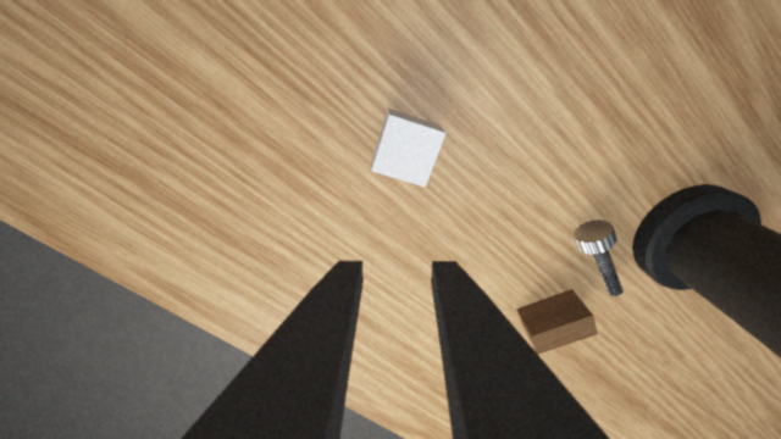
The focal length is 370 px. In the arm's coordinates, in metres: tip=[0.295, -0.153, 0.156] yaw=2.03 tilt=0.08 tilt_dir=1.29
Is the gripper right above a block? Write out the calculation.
Block: at (406, 148)
Going straight down, the gripper lands at: (385, 154)
Gap right in the image ≈ 0.014 m
Gap up in the image ≈ 0.003 m
Image right, in the arm's axes = (cos(yaw), sin(yaw)) = (cos(2.03), sin(2.03)) = (-0.443, 0.896)
Image up, in the arm's axes = (-sin(yaw), cos(yaw)) = (-0.896, -0.443)
Move = gap right × image right + gap up × image up = 0.014 × (-0.443, 0.896) + 0.003 × (-0.896, -0.443) = (-0.009, 0.011) m
New position = tip + move = (0.295, -0.153) + (-0.009, 0.011) = (0.286, -0.142) m
Length of the move = √((-0.009)² + 0.011²) = 0.014 m
Lined up (within 0.02 m)? 0.014 < 0.02, so yes
